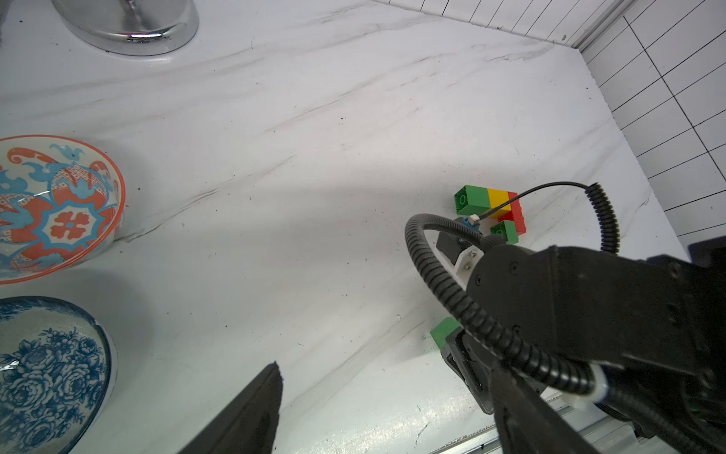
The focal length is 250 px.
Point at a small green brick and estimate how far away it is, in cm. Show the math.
Location: (472, 197)
Edges: (471, 185), (473, 213)
Apparent size = √((473 - 471)² + (213 - 185)²) = 28 px
True size ≈ 3.9 cm
Depth = focal length · true size / apparent size = 250 · 3.9 / 28 = 34.8 cm
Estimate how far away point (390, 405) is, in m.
0.28
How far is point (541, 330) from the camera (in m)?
0.10
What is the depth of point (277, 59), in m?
0.38
